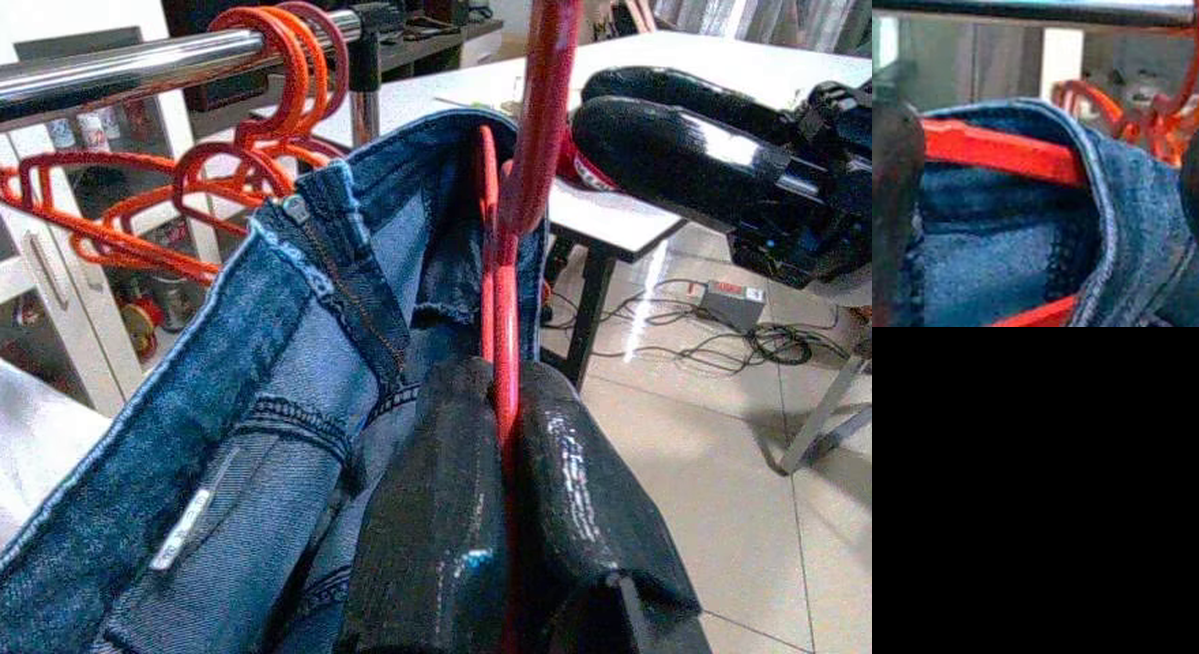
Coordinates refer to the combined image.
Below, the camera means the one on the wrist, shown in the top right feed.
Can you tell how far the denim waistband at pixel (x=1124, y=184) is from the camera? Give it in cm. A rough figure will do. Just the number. 14
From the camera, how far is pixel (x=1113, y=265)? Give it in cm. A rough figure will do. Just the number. 13
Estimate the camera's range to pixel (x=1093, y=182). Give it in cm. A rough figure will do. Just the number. 13
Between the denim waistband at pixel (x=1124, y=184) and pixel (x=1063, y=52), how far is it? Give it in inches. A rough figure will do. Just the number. 34
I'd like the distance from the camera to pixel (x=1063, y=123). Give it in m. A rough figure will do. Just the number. 0.14
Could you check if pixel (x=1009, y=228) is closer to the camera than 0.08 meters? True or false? False.
